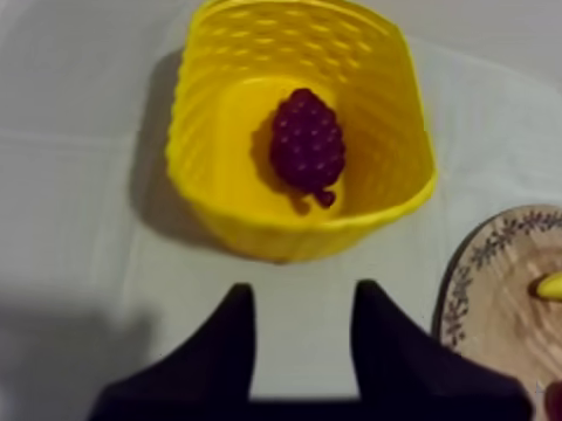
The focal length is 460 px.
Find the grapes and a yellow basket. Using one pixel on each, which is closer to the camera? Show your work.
Grapes: at (307, 140), depth ≈ 40.0 cm
Yellow basket: at (249, 233), depth ≈ 30.6 cm
Depths: 30.6 < 40.0
Answer: yellow basket
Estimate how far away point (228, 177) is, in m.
0.42
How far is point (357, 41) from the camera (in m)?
0.42
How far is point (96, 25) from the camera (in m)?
0.48
